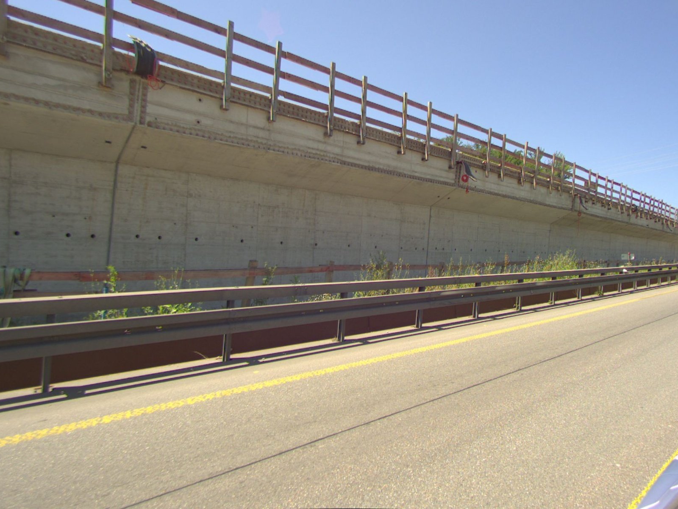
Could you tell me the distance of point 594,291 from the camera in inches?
618

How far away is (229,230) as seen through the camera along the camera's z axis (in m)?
10.0

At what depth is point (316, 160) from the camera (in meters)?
10.3

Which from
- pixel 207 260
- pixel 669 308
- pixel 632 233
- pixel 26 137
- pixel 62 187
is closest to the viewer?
pixel 26 137

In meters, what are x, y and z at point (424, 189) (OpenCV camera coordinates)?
(2.77, -2.01, 13.46)

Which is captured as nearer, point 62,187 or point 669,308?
point 62,187

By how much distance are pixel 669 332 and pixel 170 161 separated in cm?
1020

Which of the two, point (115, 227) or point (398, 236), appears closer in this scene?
point (115, 227)

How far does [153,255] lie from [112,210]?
1.16 metres

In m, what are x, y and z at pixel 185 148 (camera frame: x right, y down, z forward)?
(-3.11, -2.07, 8.59)

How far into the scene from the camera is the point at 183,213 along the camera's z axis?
9.29m

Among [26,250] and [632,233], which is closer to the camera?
[26,250]

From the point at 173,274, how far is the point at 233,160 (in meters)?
3.05

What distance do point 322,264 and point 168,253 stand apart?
11.0ft

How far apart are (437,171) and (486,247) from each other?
5.45 meters

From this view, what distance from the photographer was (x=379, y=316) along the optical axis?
333 inches

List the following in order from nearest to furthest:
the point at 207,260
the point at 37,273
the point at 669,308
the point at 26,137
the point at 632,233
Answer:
the point at 37,273, the point at 26,137, the point at 207,260, the point at 669,308, the point at 632,233

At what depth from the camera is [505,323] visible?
857 cm

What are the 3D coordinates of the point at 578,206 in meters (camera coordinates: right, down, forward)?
(11.96, -2.31, 20.68)

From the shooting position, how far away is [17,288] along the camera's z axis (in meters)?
7.55

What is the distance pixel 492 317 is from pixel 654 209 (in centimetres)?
2923

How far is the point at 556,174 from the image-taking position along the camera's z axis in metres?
18.5

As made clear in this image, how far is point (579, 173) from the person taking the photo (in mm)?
20193
